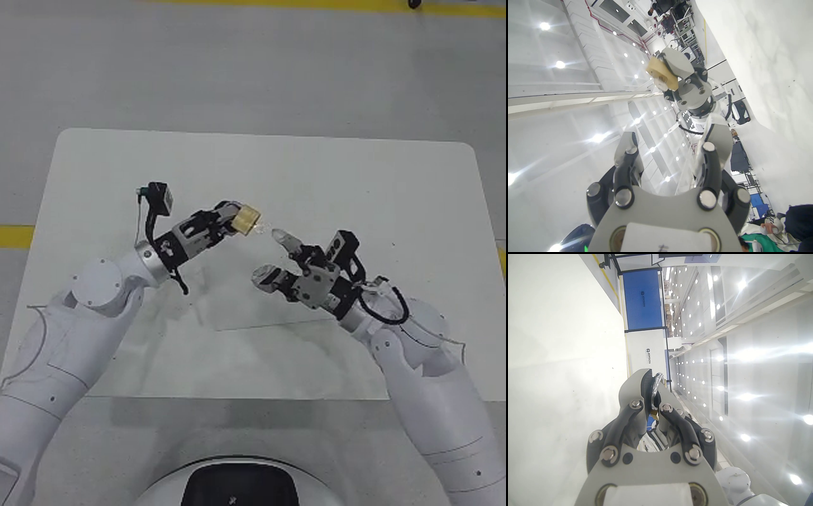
Q: camera distance: the point at x=719, y=355 less than the point at x=780, y=407? Answer yes or no.
A: No.
Q: If I drew a straight line from the point at x=761, y=310 to the point at x=773, y=354, how long would it be, in m? Reply in plain English.
A: Measured point to point, the point at x=761, y=310 and the point at x=773, y=354 are 1.16 m apart.
Q: Order the point at x=773, y=354 and the point at x=759, y=396 by distance to the camera: which is closest? Reply in plain English.
A: Comparing the point at x=773, y=354 with the point at x=759, y=396, the nearer to the camera is the point at x=773, y=354.
Q: In the actual world, the point at x=709, y=426 is how far from the point at x=758, y=356, in m? Reply in plain English.
A: The point at x=758, y=356 lies at a distance from the point at x=709, y=426 of about 4.14 m.
Q: Depth to the point at x=709, y=426, please. Report lengths in m. Reply in plain English.
A: From the look of it, the point at x=709, y=426 is 5.88 m from the camera.
Q: Tell me the distance from the viewpoint to the point at x=761, y=310. Report lengths in m. Reply in plain English.
A: The estimated depth of the point at x=761, y=310 from the camera is 2.60 m.
